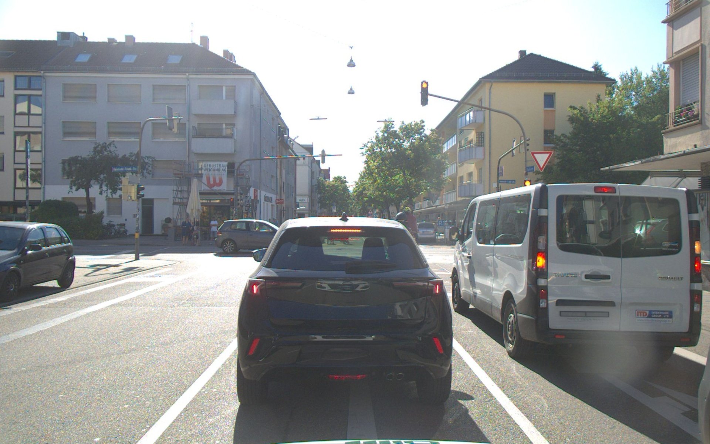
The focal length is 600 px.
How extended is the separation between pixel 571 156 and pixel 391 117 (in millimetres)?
21227

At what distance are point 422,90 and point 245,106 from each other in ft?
89.7

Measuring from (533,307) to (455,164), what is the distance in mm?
54857

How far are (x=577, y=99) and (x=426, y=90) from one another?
2946 centimetres

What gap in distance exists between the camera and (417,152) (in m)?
53.7

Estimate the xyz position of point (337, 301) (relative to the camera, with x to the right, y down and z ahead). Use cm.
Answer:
(-18, 60, 454)

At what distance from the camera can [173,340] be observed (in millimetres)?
7672

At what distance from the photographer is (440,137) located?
2800 inches

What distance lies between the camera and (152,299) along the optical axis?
38.9 feet

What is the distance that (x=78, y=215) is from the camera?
43.3m

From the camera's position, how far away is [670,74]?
15.5m

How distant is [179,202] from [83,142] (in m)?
9.69

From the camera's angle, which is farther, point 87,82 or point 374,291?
point 87,82

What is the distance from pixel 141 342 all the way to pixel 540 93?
146 ft

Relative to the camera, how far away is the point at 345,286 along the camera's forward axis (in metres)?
4.49

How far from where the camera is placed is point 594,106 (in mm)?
47291

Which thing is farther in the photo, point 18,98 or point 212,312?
point 18,98

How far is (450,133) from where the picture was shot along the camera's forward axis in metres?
68.5

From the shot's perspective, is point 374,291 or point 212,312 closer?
point 374,291

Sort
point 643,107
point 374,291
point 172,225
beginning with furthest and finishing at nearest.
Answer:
1. point 172,225
2. point 643,107
3. point 374,291

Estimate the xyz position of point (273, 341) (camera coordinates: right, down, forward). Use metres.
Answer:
(-0.67, 0.89, 4.54)

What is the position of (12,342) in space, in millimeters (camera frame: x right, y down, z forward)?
(-4470, 1511, 7654)

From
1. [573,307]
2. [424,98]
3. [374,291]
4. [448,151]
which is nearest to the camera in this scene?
[374,291]
